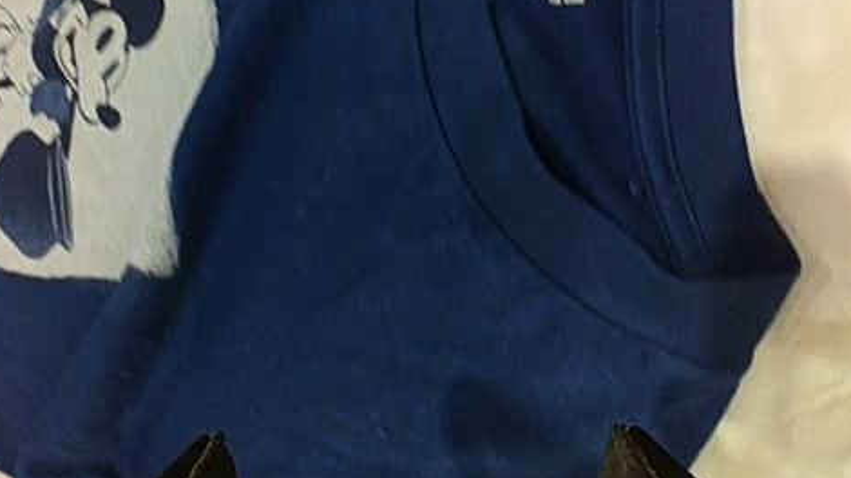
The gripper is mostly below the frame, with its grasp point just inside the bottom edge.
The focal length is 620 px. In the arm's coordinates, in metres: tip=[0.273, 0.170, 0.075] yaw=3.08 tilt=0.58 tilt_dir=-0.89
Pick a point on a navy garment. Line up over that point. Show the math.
Navy garment: at (475, 229)
Going straight down, the gripper lands at: (521, 348)
Gap right in the picture ≈ -0.012 m
Gap up in the picture ≈ 0.031 m
Picture right, in the arm's axes = (cos(yaw), sin(yaw)) = (cos(3.08), sin(3.08)) = (-0.998, 0.062)
Picture up, in the arm's axes = (-sin(yaw), cos(yaw)) = (-0.062, -0.998)
Move = gap right × picture right + gap up × picture up = -0.012 × (-0.998, 0.062) + 0.031 × (-0.062, -0.998) = (0.010, -0.032) m
New position = tip + move = (0.273, 0.170) + (0.010, -0.032) = (0.283, 0.138) m
Length of the move = √(0.010² + (-0.032)²) = 0.034 m
Lined up before moving (within 0.02 m)? 0.034 ≥ 0.02, so no
